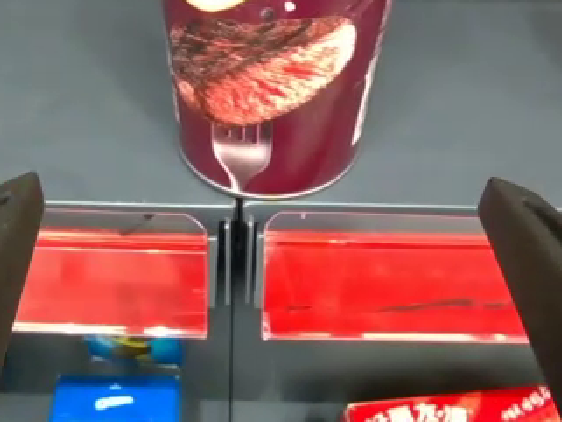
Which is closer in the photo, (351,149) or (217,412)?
(351,149)

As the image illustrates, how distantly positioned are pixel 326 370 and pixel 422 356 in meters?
0.100

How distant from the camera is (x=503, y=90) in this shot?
238mm

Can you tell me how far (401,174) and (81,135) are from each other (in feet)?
0.385

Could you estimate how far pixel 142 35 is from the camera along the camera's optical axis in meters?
0.250

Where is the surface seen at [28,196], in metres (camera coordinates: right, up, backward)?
(-0.050, 0.003, -0.109)

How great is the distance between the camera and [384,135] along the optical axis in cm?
21.7

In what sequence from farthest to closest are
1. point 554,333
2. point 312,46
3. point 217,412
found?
point 217,412 > point 312,46 > point 554,333

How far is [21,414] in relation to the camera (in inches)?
20.73

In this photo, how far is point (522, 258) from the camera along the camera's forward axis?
0.366ft

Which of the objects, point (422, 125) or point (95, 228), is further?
point (422, 125)

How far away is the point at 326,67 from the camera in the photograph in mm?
158

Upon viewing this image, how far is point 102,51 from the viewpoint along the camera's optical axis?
0.240 m

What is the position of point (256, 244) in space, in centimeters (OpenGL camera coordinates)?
(-0.9, -1.1, -19.2)

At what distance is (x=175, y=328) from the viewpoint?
7.94 inches

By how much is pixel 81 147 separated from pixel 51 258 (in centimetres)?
4.3

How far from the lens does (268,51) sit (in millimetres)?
152

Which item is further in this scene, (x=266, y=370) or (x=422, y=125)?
(x=266, y=370)

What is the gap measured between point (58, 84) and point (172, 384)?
27.8 cm

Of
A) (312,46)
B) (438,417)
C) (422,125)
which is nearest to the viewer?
(312,46)

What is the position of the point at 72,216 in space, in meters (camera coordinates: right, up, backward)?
(-0.070, -0.002, -0.186)

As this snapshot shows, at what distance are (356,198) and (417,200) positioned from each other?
0.021 m

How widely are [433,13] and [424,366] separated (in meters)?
0.412
